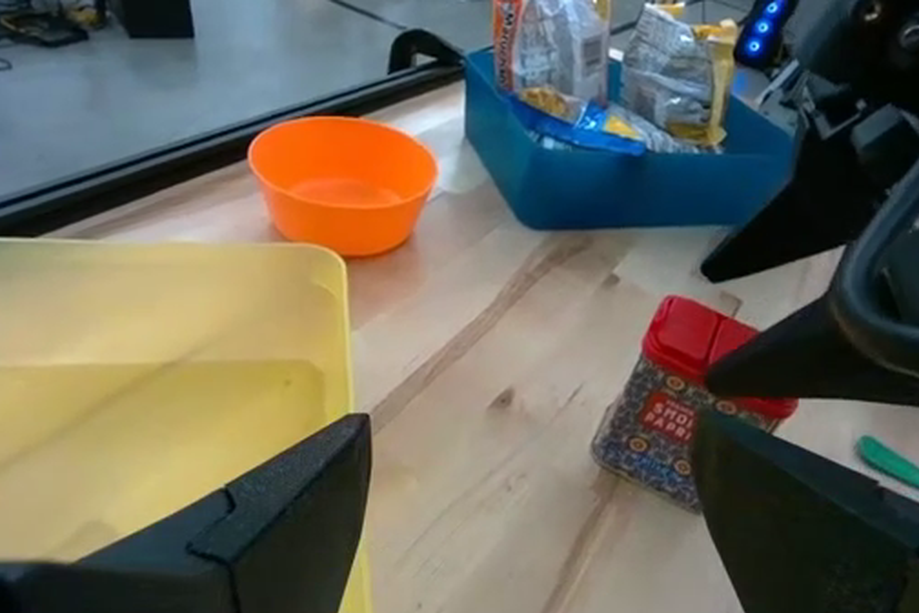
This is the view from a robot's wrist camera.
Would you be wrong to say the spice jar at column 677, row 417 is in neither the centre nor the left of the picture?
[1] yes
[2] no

2

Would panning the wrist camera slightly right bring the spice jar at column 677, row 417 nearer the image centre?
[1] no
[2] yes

2

